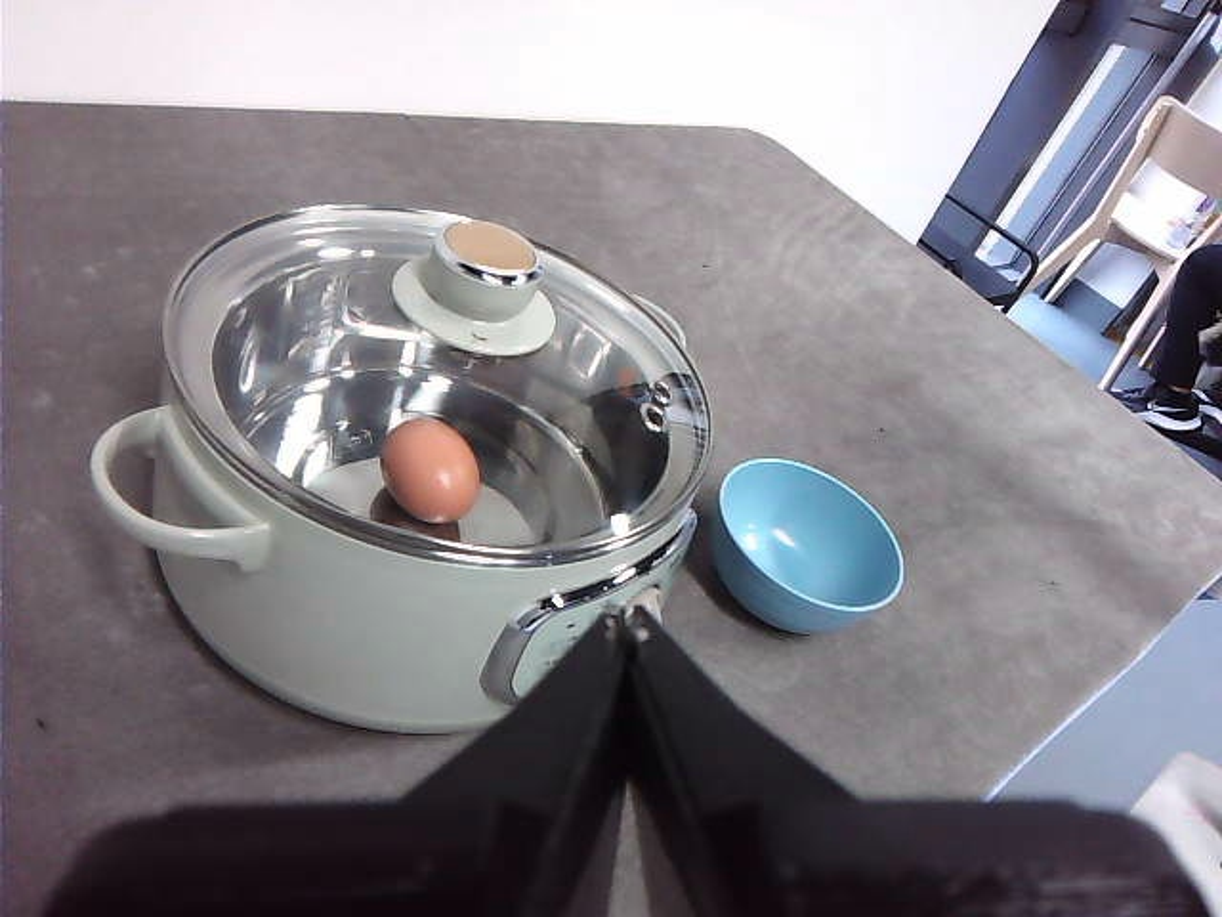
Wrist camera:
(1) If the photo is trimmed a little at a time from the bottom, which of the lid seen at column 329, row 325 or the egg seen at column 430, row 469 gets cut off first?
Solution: the egg
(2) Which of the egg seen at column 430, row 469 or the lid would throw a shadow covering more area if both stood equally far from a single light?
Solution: the lid
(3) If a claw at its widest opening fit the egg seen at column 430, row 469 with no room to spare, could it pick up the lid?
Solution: no
